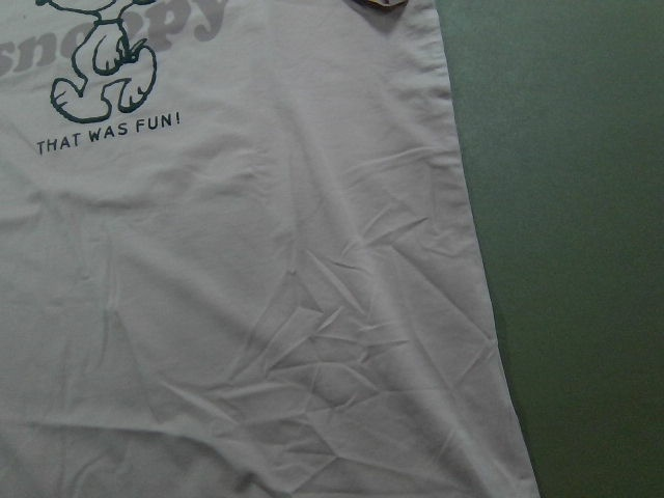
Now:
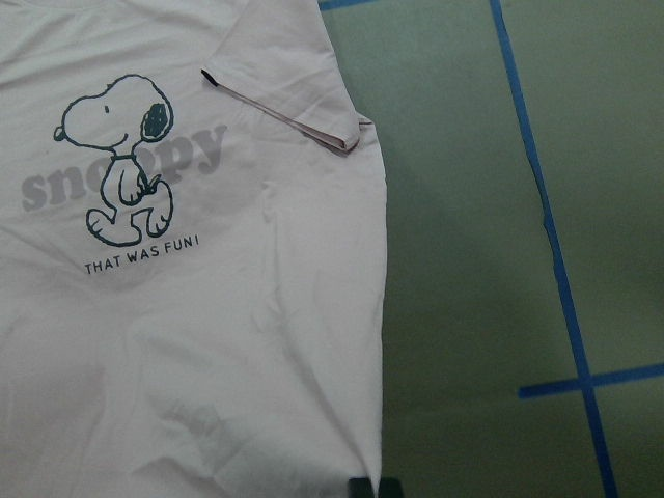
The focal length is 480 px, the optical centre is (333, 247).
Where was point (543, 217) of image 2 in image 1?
out of view
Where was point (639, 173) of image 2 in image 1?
out of view
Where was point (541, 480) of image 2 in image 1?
out of view
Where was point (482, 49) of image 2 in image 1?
out of view
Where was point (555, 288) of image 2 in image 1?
out of view
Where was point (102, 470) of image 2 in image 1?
out of view
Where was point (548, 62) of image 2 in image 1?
out of view
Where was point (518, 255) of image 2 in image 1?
out of view
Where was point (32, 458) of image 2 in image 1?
out of view
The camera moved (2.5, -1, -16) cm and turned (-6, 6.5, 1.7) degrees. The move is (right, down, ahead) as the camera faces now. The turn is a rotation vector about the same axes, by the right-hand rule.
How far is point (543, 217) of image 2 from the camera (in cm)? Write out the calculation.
In image 1: out of view, so can't triangulate
Estimated depth ~ 44.1 cm
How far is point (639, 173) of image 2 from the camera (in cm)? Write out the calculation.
In image 1: out of view, so can't triangulate
Estimated depth ~ 44.1 cm
